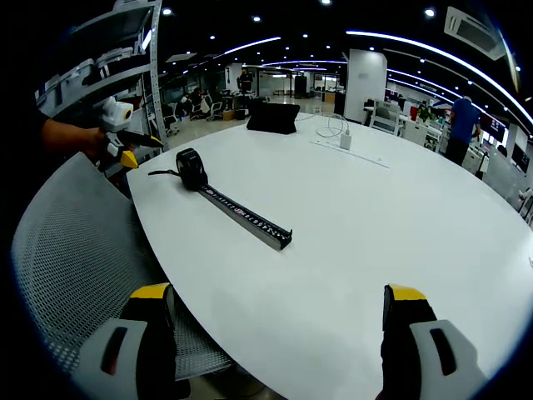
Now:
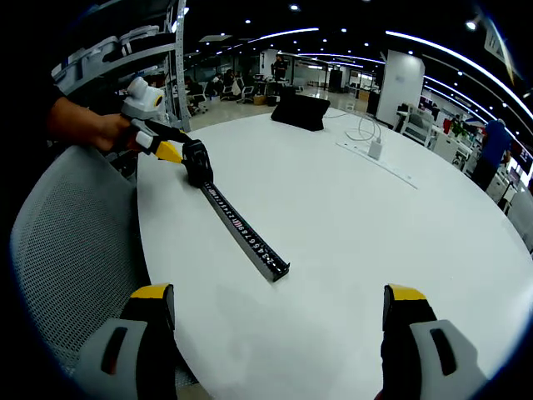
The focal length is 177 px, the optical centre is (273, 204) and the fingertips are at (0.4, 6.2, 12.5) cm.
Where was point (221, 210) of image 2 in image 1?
[221, 204]
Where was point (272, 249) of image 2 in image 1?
[274, 224]
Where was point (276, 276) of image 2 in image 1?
[282, 244]
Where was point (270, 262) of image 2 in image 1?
[274, 233]
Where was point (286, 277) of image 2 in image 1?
[291, 245]
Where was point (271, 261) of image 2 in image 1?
[275, 232]
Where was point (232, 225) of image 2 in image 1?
[235, 213]
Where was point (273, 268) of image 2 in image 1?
[278, 237]
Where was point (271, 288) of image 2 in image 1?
[279, 255]
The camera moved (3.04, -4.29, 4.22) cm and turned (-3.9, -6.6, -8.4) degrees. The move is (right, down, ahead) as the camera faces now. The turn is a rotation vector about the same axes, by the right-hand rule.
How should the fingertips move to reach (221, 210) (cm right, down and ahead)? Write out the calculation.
Same point in image 1: (221, 204)
Lens distortion: small
With the camera's turn undone = (221, 204) rotated by (3.9, 6.6, 8.4) degrees = (244, 186)
Disparity in y = 186 - 210 = -24 px
Pixels from centre = 186 - 204 = -18 px
Depth = (focal length * move down - pixels from centre * move ahead) / disparity = (177 * (-4.29) - (-18) * 4.22) / (-24) = (-759.33 - (-75.96)) / (-24) = -683.37 / (-24) = 28.5 cm
Right of the camera: about -8.6 cm
Down from the camera: about 1.0 cm
From the fingertips = (right, down, depth) - fingertips = (-8.6, 1.0, 28.5) - (0.4, 6.2, 12.5) = (-9.0, -5.2, 16.0) cm
Between the fingers? no
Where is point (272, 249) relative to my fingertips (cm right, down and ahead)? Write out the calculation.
Same point in image 1: (274, 224)
Lens distortion: small
With the camera's turn undone = (274, 224) rotated by (3.9, 6.6, 8.4) degrees = (292, 213)
Disparity in y = 213 - 249 = -36 px
Pixels from centre = 213 - 204 = 9 px
Depth = (focal length * move down - pixels from centre * move ahead) / disparity = (177 * (-4.29) - 9 * 4.22) / (-36) = (-759.33 - 37.98) / (-36) = -797.31 / (-36) = 22.1 cm
Right of the camera = (x - centre x) * depth / focal length = (272 - 273) * 22.1 / 177 = -0.1 cm
Down from the camera = (y - centre y) * depth / focal length = (249 - 204) * 22.1 / 177 = 5.6 cm
From the fingertips = (right, down, depth) - fingertips = (-0.1, 5.6, 22.1) - (0.4, 6.2, 12.5) = (-0.5, -0.6, 9.6) cm
Between the fingers? no
